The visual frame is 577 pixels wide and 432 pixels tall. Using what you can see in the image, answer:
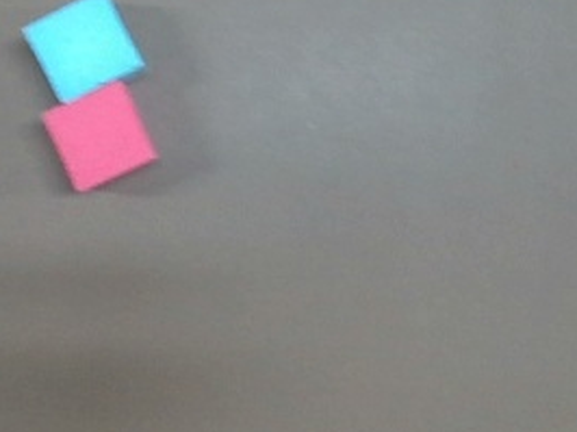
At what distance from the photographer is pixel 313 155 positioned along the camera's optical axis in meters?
0.64

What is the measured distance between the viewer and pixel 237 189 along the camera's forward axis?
636 millimetres

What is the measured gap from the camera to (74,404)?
0.64m

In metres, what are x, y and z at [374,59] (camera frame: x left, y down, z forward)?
(-0.063, -0.118, 0.637)

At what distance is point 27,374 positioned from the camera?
2.079 feet

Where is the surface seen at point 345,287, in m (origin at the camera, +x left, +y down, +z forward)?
(-0.042, 0.054, 0.651)

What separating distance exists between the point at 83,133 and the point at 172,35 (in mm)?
110

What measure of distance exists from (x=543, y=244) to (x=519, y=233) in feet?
0.07

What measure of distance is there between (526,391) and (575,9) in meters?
0.29

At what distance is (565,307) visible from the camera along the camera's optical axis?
66.8 cm

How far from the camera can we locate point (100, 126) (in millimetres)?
566

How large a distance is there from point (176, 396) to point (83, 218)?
15.4 cm

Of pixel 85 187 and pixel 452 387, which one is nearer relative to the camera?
pixel 85 187

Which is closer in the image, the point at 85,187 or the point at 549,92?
the point at 85,187

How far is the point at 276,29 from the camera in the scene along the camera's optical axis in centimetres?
62.8

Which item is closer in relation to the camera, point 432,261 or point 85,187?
point 85,187

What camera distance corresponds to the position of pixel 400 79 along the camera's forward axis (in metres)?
0.64

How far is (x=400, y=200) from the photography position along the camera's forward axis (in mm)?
649

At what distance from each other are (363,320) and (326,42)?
0.21 meters

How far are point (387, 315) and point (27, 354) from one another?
0.28 m

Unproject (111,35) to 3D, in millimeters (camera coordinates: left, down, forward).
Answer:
(121, -123, 561)
